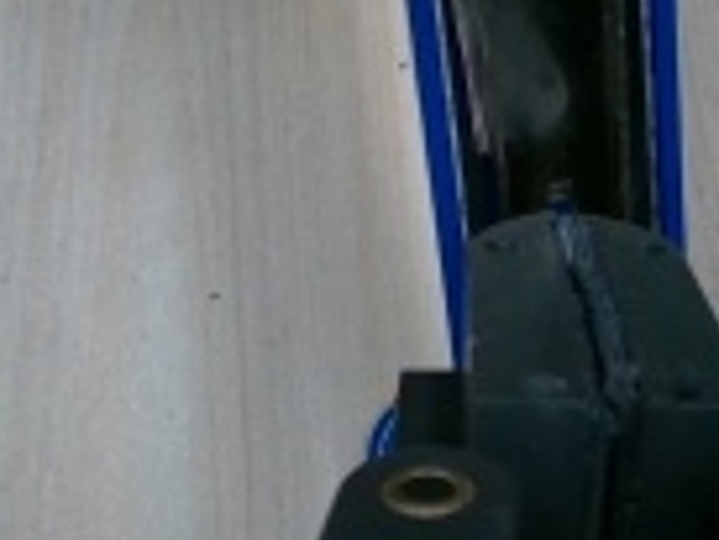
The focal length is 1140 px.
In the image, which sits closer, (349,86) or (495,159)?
(495,159)

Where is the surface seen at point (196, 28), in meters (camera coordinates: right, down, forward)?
(-0.026, -0.040, 0.191)

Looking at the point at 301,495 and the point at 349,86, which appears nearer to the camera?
the point at 301,495

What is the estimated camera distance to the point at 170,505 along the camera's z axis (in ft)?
0.540

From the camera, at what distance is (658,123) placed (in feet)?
0.296

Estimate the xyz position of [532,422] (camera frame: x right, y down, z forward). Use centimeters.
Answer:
(1.1, 1.0, 7.2)

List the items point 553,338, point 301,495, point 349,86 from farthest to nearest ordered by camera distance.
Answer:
point 349,86 → point 301,495 → point 553,338

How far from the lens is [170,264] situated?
0.177 m

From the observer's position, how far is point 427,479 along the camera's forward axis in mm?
71

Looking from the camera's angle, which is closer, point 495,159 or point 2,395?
point 495,159

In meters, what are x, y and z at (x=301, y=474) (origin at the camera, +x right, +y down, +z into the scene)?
(-0.008, 0.029, 0.164)

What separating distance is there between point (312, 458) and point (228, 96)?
6.1 centimetres

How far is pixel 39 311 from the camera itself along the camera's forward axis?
0.176m

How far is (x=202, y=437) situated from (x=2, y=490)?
0.029 meters

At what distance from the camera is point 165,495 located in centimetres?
16.5

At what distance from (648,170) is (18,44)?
13.3 cm

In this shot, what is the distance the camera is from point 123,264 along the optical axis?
17.8cm

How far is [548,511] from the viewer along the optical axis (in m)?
0.074

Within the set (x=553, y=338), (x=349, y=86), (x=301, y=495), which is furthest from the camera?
(x=349, y=86)

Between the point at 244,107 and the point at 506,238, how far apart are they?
103 mm

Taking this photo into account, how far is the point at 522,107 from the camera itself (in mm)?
89
